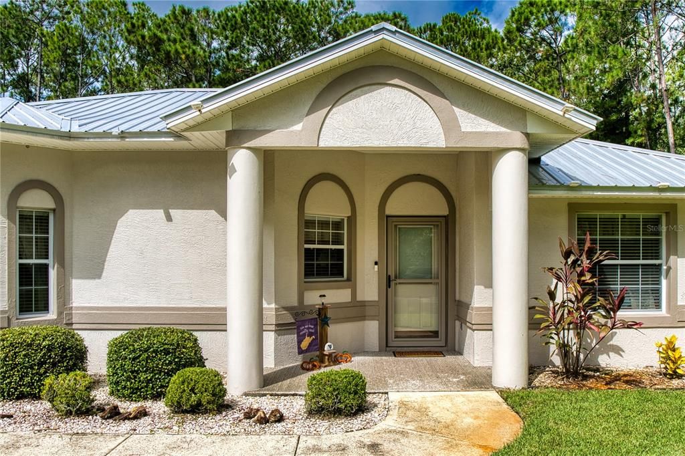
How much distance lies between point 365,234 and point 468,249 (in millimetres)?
1961

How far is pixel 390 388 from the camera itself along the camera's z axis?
23.7 ft

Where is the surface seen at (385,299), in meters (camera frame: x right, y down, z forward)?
(0.84, 1.39, 9.55)

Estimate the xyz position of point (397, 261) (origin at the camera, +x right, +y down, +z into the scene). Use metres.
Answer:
(1.09, 0.65, 9.71)

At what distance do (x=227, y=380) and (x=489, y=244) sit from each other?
15.7ft

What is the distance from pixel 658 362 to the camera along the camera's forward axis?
27.8 ft

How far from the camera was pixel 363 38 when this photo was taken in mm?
6844

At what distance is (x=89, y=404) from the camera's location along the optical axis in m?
6.27

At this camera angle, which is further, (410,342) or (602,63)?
(602,63)

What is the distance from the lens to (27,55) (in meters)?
22.5

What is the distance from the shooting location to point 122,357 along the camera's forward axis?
6.85 m

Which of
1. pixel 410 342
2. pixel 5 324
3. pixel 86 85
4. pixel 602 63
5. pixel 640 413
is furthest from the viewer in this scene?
pixel 86 85

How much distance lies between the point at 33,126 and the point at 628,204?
32.1 ft

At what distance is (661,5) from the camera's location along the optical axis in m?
17.8

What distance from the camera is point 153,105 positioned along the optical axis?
9641mm

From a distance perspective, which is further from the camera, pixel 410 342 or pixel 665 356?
pixel 410 342

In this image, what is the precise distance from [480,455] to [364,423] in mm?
1463

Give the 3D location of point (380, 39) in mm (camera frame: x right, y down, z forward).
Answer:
(532, -2614, 6820)

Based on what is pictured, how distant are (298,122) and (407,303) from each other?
442 cm

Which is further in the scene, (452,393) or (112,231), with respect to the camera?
(112,231)

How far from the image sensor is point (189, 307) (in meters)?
8.41

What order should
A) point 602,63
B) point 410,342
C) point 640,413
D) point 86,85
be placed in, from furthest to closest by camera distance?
point 86,85, point 602,63, point 410,342, point 640,413

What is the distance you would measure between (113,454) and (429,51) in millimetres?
6222
